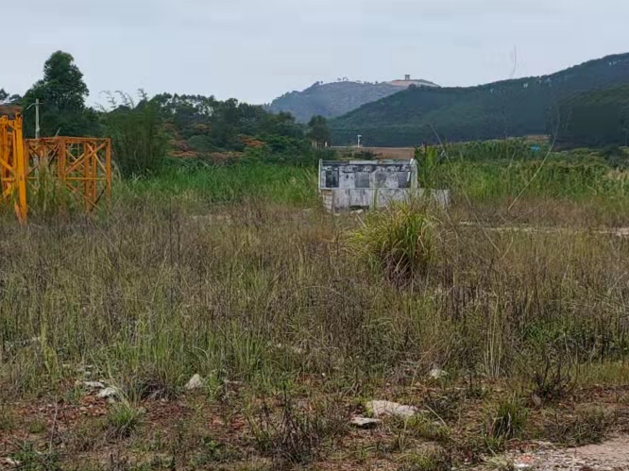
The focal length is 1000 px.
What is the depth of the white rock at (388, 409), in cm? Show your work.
Opposite edges: (365, 407), (416, 412)
Physical size ≈ 28.3 cm
Size in pixels = sqrt((416 - 365)^2 + (412 - 407)^2) = 51 px
Depth = focal length * physical size / size in pixels = 1000 * 28.3 / 51 = 554.9 cm
